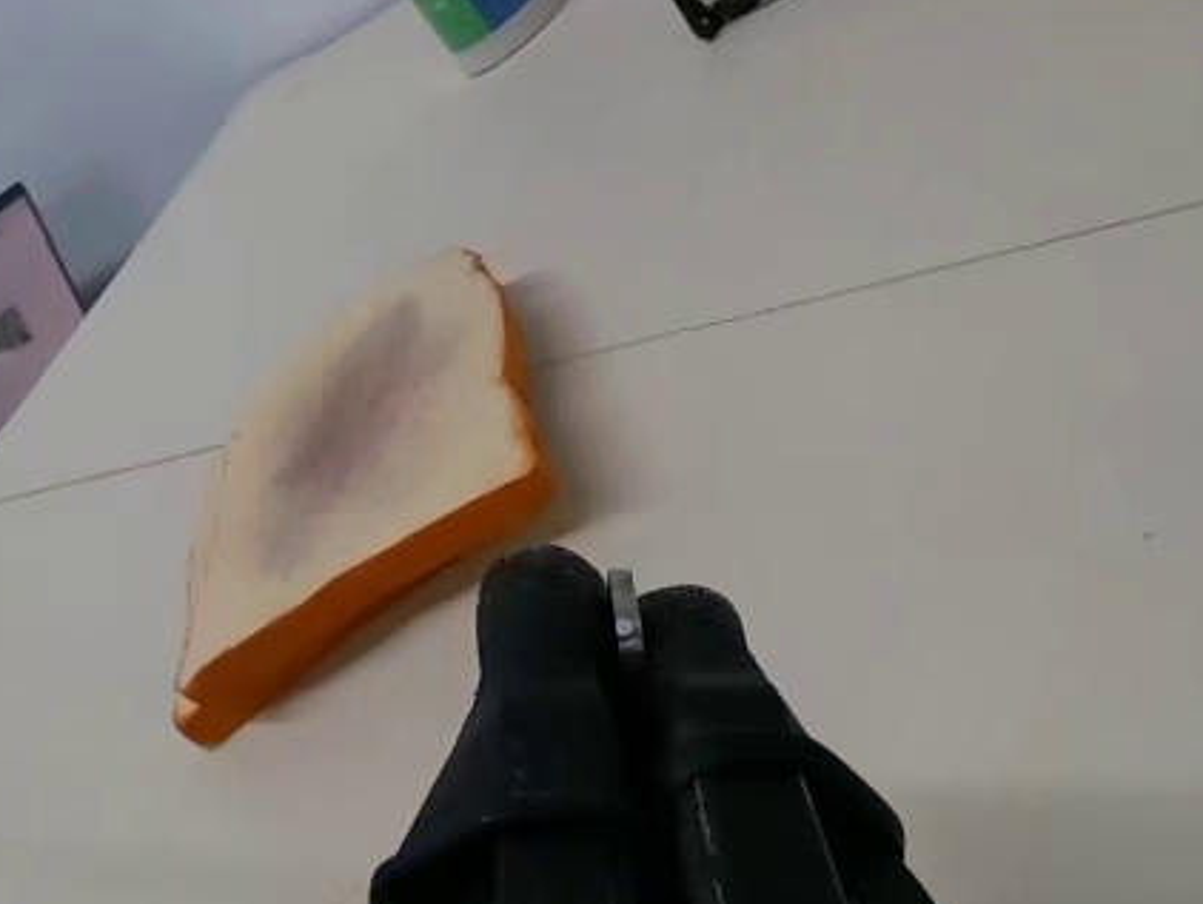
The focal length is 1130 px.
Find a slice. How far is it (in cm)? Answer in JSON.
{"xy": [386, 460], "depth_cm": 27.9}
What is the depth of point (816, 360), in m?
0.238
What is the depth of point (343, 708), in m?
0.272
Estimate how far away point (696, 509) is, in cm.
23.4
